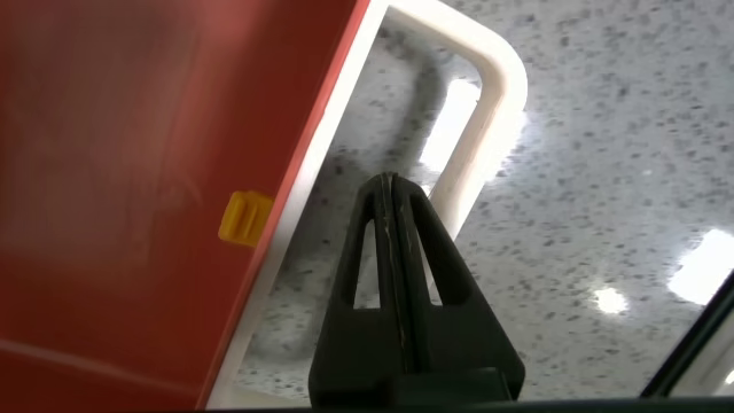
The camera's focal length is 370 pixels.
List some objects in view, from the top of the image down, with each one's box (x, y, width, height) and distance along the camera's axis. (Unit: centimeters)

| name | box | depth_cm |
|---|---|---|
| red tray with white handle | [0, 0, 526, 411] | 12.5 |
| small yellow plastic block | [219, 192, 54, 55] | 12.0 |

